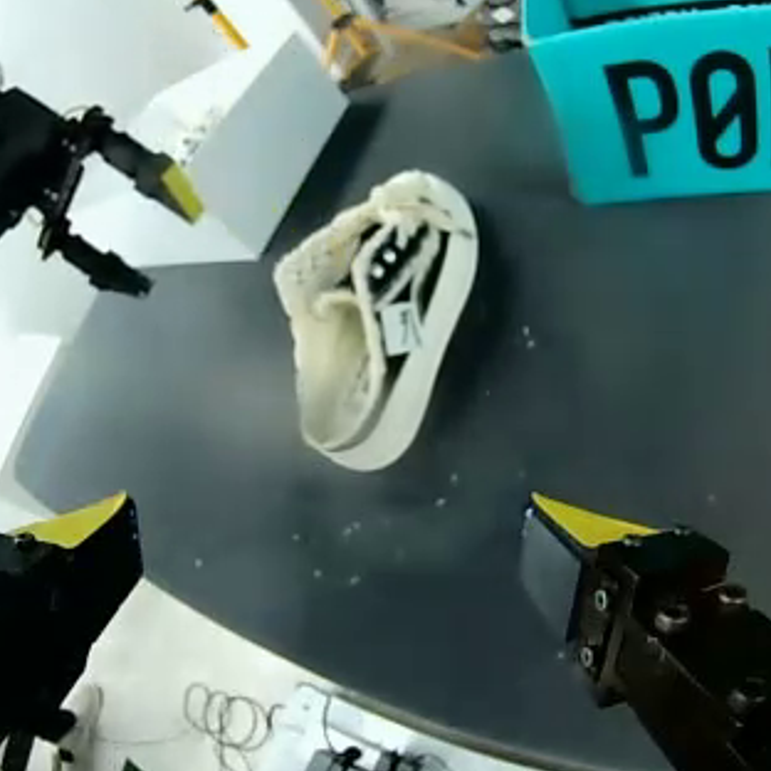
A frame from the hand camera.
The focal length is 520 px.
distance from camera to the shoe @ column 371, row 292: 34.6 cm.
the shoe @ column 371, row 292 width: 13.7 cm.
